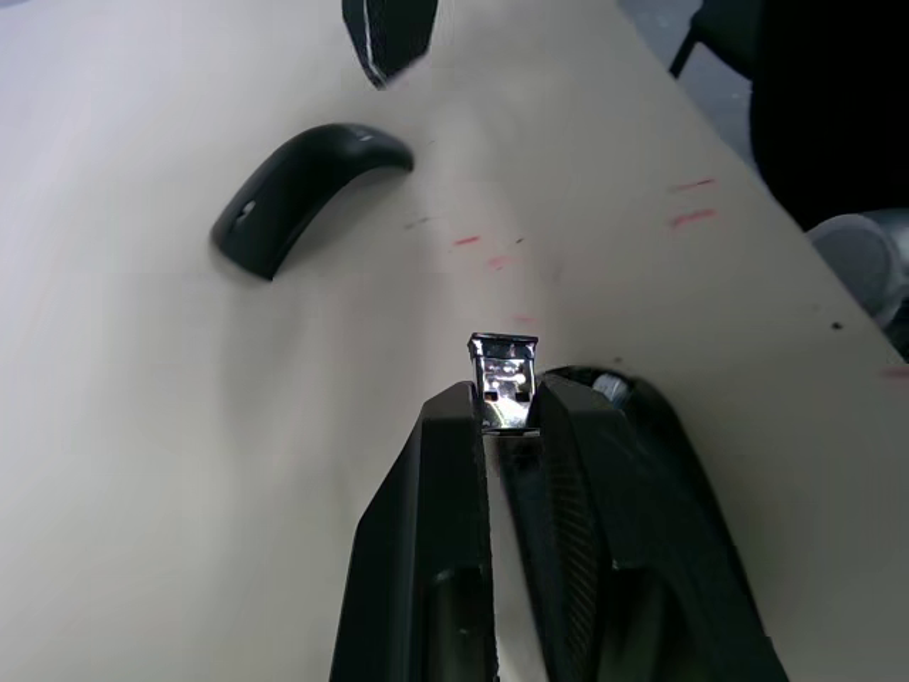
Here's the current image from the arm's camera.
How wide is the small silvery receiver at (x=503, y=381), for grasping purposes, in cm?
Roughly 1.1 centimeters.
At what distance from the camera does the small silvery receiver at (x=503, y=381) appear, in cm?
Roughly 10.2 centimeters.
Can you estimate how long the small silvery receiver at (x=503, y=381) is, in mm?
Roughly 18 millimeters.
